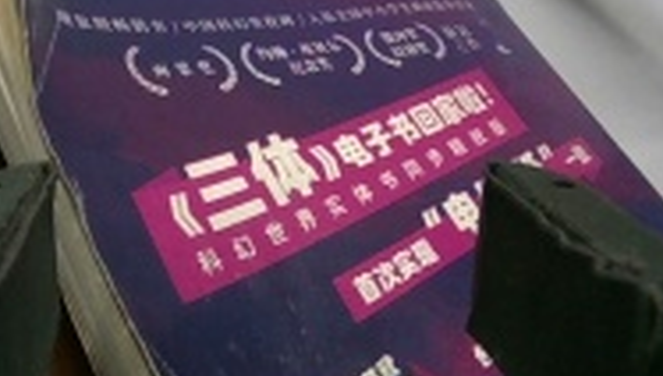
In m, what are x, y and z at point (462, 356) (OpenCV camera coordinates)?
(0.026, 0.034, 0.166)

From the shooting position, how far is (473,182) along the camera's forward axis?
202mm

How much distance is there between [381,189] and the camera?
0.183 meters

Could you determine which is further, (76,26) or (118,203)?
(76,26)

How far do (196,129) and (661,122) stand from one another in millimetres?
220

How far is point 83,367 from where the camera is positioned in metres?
0.141

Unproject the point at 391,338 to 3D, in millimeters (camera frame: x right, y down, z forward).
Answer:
(11, 30, 158)

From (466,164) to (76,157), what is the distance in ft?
0.344

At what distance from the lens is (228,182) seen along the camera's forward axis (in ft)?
0.522

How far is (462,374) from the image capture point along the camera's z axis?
0.533ft

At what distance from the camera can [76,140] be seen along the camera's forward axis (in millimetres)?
141

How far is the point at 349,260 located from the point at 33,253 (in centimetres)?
9.1

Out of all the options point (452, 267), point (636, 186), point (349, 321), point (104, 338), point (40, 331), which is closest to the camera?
point (40, 331)

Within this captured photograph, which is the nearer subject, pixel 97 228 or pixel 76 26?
pixel 97 228

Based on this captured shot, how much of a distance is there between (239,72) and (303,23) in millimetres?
34

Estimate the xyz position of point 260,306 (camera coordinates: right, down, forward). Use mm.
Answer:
(-14, 22, 145)

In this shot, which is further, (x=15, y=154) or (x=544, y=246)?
(x=15, y=154)

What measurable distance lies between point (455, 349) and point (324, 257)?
1.29 inches

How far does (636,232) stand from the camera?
86mm

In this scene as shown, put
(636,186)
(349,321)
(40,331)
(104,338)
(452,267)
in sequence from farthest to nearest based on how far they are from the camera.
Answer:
(636,186)
(452,267)
(349,321)
(104,338)
(40,331)

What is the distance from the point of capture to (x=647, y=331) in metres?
0.074

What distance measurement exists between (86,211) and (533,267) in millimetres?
78

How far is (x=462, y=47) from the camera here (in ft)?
0.788
